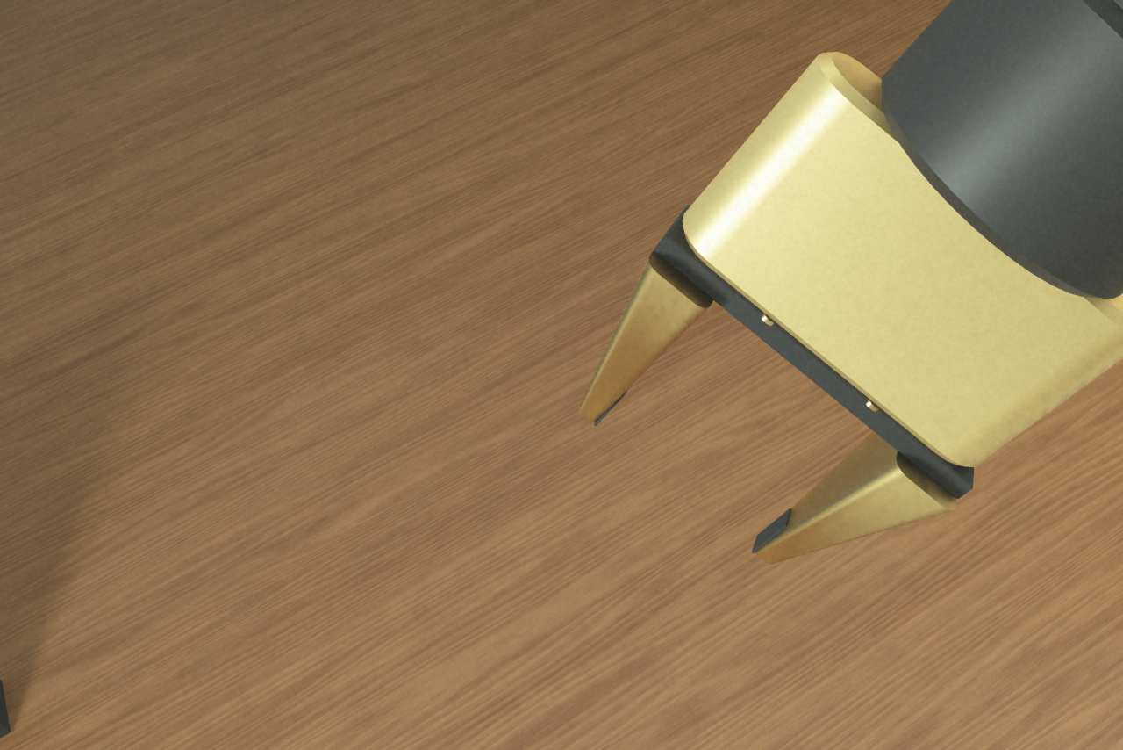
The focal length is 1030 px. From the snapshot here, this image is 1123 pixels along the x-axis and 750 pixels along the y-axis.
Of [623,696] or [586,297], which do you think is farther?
[586,297]

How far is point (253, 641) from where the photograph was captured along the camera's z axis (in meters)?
1.388

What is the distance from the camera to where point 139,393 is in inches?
70.93

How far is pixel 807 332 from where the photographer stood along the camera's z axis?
9.92 inches

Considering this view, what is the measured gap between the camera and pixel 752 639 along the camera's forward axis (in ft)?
4.103

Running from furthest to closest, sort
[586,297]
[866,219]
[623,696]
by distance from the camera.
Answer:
[586,297] > [623,696] > [866,219]

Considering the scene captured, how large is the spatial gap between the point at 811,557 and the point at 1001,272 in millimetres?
1138

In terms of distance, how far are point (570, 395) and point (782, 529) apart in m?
1.305

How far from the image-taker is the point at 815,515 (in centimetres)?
28.1

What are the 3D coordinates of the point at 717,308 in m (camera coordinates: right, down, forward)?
(0.253, -0.108, 1.672)

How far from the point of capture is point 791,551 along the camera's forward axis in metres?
0.293

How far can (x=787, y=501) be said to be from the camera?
1.383 metres

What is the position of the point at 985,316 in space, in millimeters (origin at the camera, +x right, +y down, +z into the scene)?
(97, -13, 234)

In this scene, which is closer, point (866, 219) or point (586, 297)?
point (866, 219)

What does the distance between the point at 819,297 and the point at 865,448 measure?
0.187 ft

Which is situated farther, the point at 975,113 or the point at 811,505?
the point at 811,505

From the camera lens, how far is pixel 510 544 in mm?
1420

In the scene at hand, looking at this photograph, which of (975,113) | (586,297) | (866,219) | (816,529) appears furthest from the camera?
(586,297)

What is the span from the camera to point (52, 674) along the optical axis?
4.638ft

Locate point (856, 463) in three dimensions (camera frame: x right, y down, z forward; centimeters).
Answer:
(8.0, 2.4, 28.0)

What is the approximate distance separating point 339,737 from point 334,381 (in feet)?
2.107

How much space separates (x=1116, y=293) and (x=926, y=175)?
4.9cm

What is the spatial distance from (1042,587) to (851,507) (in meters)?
1.098
